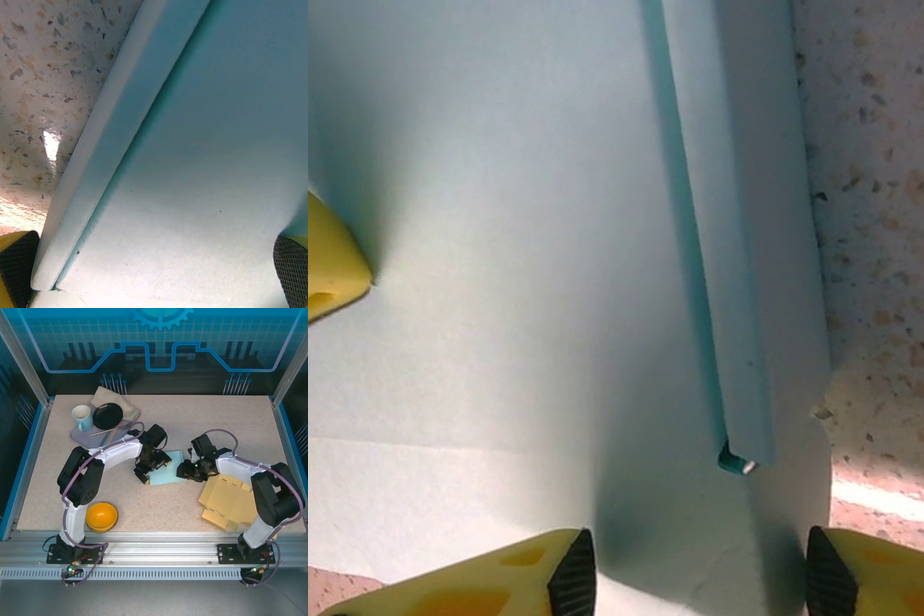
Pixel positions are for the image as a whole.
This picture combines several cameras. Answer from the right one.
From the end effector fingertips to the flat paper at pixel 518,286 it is 54 mm.
